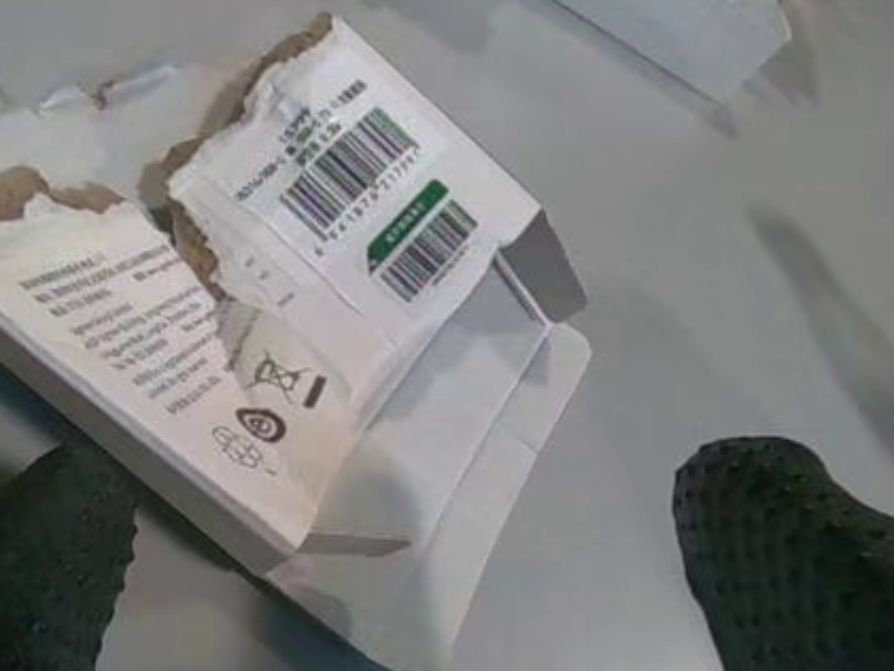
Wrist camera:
The breadth of the barcode seen at column 368, row 151 is about 0.011 m.
From where the picture was taken, the barcode seen at column 368, row 151 is about 0.167 m away.
